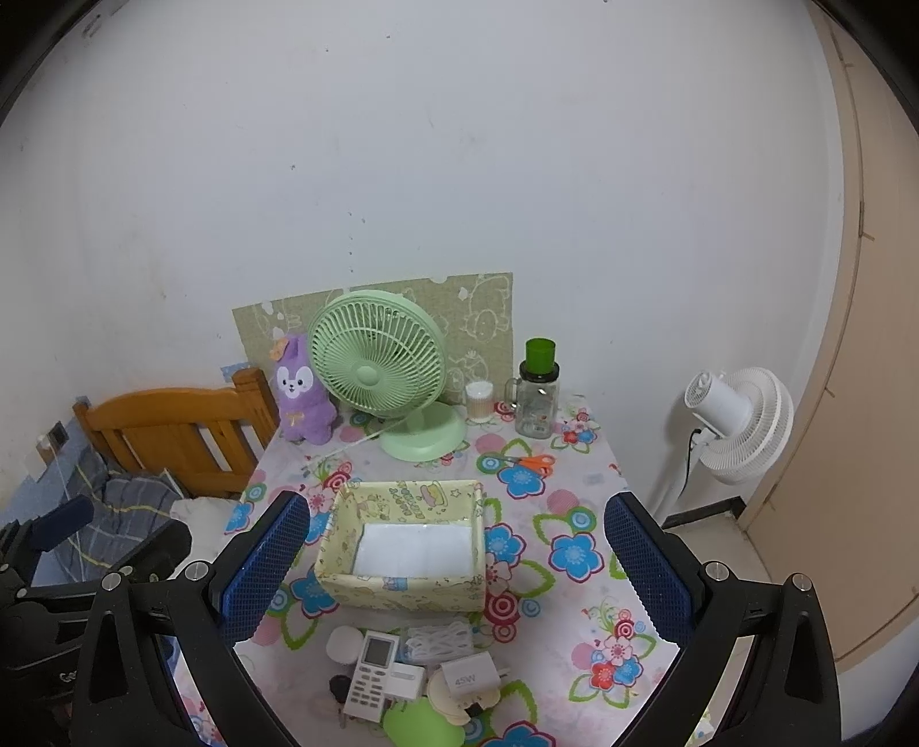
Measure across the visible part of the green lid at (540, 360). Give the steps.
Real size ≈ 6.3 cm
Endpoints: (540, 338), (540, 374)
Apparent size = 374 − 338 = 36 px
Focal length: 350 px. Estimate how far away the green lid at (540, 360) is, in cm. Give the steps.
Depth = focal length × real size ÷ apparent size = 350 × 6.3 ÷ 36 = 61.2 cm
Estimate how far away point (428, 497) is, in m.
0.472
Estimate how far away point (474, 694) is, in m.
0.286
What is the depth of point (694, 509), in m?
1.140
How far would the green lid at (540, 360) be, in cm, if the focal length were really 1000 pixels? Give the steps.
Depth = focal length × real size ÷ apparent size = 1000 × 6.3 ÷ 36 = 175.0 cm
